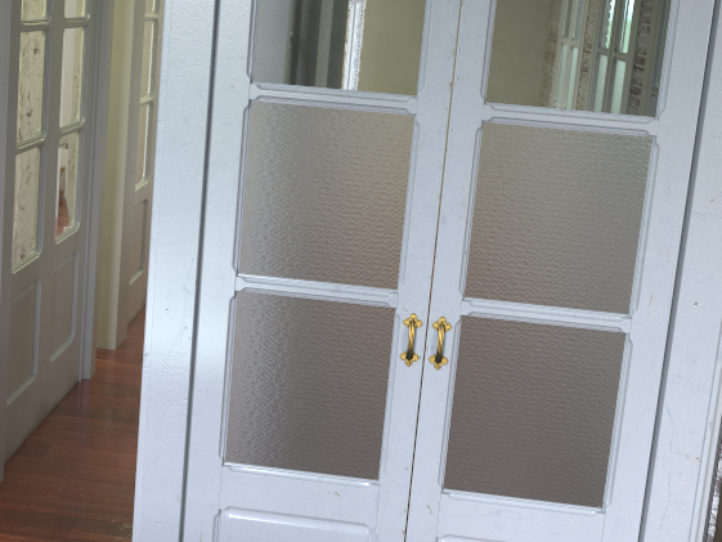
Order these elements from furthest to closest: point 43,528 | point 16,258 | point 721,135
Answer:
point 16,258, point 43,528, point 721,135

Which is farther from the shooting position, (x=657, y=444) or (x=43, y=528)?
(x=43, y=528)

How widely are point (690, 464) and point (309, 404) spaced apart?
0.84 metres

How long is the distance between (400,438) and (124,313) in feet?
11.0

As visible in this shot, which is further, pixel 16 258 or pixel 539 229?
pixel 16 258

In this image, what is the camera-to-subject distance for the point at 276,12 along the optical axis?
241 centimetres

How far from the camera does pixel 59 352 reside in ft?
15.8

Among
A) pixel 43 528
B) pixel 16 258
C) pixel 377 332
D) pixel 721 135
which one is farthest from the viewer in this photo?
pixel 16 258

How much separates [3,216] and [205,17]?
65.5 inches

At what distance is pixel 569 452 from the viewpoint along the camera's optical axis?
2.61m

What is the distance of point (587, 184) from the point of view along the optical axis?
2.47m

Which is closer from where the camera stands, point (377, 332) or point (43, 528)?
point (377, 332)

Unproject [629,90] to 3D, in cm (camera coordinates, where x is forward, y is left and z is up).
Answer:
(242, -56, 38)

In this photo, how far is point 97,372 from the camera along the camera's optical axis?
5261 millimetres

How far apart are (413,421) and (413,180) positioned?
55 centimetres

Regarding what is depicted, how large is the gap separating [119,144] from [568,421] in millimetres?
3328

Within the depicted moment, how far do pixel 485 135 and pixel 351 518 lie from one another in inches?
36.4

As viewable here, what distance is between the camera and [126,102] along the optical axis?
17.4ft

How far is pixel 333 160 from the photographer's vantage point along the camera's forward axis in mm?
2486

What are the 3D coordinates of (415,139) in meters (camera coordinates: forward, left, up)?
(2.46, -0.12, 0.28)

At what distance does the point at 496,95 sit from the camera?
7.99 ft

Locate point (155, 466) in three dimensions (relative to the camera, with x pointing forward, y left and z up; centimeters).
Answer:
(265, 48, -45)

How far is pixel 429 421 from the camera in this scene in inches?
102
